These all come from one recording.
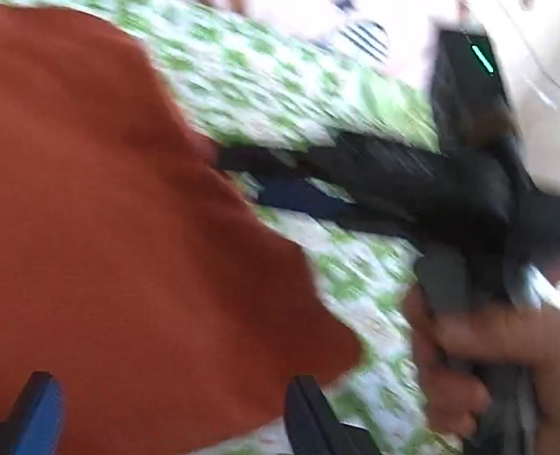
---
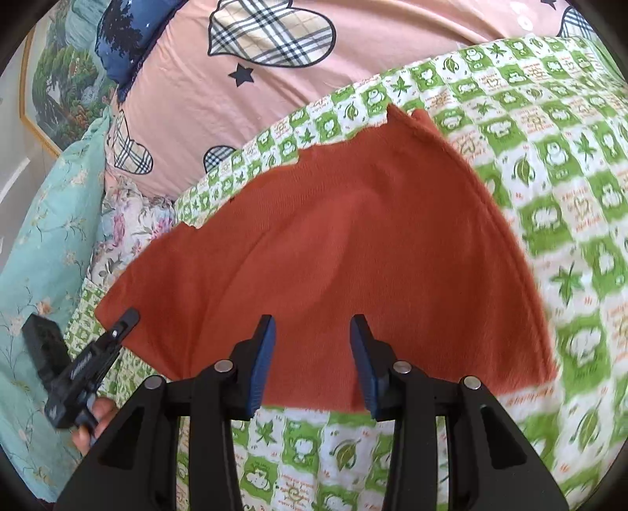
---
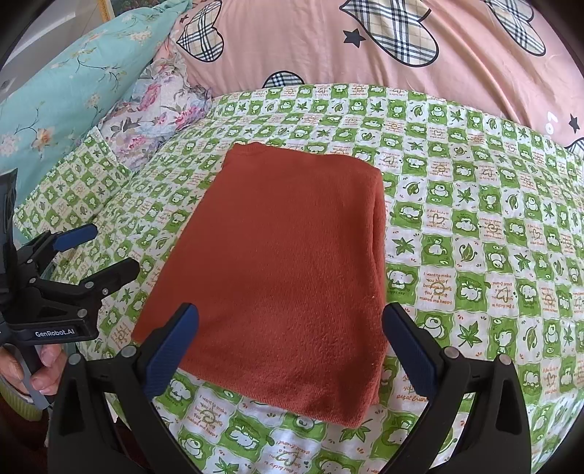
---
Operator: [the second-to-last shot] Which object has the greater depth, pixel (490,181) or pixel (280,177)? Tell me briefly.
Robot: Of the two, pixel (490,181) and pixel (280,177), the farther is pixel (280,177).
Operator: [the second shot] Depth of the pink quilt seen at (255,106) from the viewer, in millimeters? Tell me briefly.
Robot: The pink quilt seen at (255,106) is at a depth of 356mm.
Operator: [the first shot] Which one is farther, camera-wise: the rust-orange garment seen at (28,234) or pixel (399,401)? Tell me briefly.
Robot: Of the two, the rust-orange garment seen at (28,234) and pixel (399,401), the farther is pixel (399,401).
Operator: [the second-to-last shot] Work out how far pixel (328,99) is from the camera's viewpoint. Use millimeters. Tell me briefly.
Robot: The camera is separated from pixel (328,99) by 301mm.
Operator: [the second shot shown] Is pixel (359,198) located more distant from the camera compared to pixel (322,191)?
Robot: no
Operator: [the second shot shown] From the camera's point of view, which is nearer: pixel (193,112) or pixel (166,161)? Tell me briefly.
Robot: Comparing how far pixel (193,112) and pixel (166,161) are from the camera, the nearer is pixel (193,112).
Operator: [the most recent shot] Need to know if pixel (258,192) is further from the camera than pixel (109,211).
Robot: no
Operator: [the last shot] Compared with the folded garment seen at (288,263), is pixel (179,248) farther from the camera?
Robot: yes
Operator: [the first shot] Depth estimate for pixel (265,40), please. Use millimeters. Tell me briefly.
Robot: The z-distance from the camera to pixel (265,40) is 511mm.
